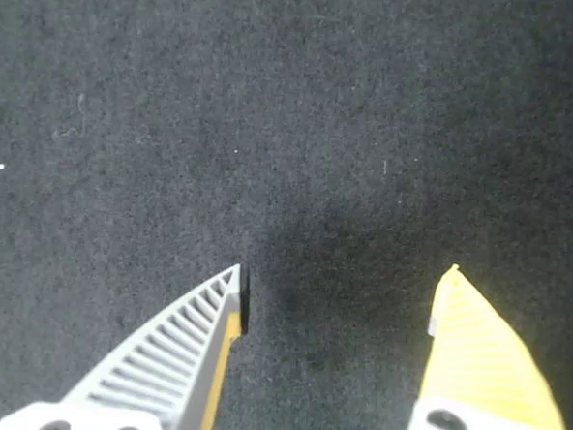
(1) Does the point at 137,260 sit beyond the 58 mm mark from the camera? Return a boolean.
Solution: true
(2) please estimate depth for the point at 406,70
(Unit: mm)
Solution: 133 mm
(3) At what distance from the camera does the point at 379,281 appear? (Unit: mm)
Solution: 136 mm
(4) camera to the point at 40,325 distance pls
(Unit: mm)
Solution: 144 mm
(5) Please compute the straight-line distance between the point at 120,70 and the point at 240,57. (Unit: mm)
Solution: 39 mm
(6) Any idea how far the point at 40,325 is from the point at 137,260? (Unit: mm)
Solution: 40 mm
